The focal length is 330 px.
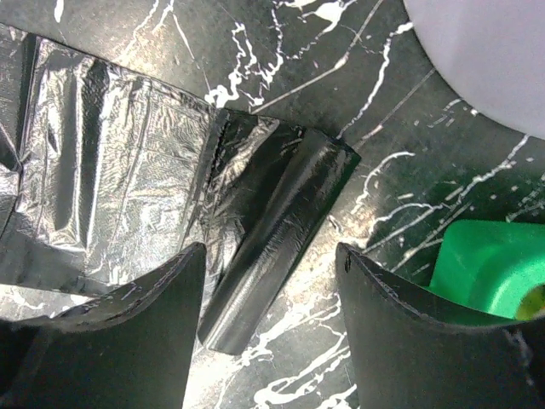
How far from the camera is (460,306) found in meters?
0.078

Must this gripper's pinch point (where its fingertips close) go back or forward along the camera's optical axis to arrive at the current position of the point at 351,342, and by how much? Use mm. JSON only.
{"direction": "back", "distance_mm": 30}

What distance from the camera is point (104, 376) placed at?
0.060 metres

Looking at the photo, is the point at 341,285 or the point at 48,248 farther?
the point at 48,248

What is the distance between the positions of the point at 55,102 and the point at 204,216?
82 mm

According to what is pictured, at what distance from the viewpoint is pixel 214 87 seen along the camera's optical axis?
14.4cm

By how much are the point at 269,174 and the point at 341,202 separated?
0.126 ft

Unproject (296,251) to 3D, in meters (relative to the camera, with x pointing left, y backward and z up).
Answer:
(-0.010, -0.154, -0.020)

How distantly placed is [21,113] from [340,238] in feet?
0.522

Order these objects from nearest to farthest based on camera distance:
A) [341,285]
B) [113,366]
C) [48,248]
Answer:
[113,366] < [341,285] < [48,248]

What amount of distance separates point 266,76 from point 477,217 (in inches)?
4.97

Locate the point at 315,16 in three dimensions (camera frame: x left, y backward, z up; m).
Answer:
(-0.016, -0.135, 0.078)

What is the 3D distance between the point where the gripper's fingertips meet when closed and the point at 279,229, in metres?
0.010

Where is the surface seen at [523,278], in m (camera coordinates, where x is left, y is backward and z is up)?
(-0.081, -0.108, -0.023)

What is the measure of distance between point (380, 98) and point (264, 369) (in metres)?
0.168

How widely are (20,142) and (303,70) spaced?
0.435 feet

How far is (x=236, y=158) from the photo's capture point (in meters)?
0.156

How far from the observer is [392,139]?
154 mm

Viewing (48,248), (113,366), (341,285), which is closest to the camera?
(113,366)

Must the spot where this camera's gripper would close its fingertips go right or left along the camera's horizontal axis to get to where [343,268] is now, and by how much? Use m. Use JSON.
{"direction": "right", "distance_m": 0.028}

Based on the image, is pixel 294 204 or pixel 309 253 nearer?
pixel 294 204

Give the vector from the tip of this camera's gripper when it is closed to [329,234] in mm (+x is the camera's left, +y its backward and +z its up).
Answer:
(-29, -22, 6)

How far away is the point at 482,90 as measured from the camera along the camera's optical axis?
0.145 metres

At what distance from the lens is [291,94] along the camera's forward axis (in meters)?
0.146

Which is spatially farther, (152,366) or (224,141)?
(224,141)

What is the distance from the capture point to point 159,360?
0.087 meters

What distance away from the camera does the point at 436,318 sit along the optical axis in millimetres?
66
